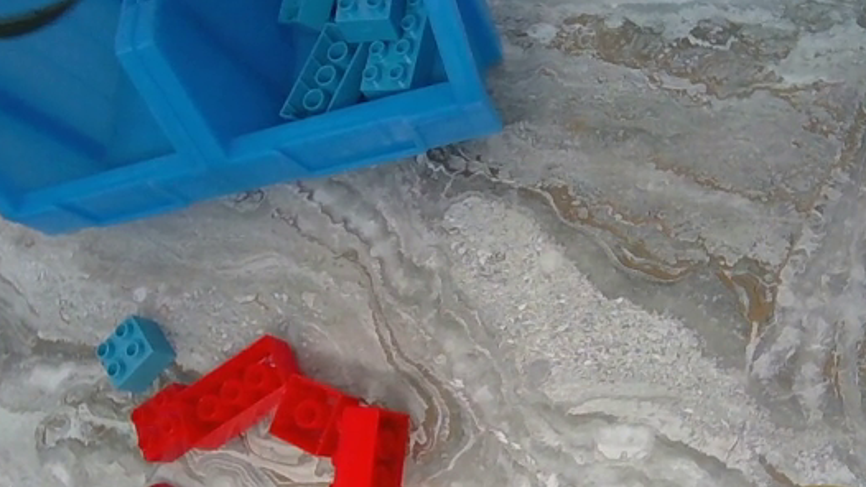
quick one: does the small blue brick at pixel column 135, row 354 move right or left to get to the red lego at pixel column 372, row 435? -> right
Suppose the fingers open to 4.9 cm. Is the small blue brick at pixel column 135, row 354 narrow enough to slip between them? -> yes
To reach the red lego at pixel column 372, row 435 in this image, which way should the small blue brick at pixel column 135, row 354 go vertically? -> down
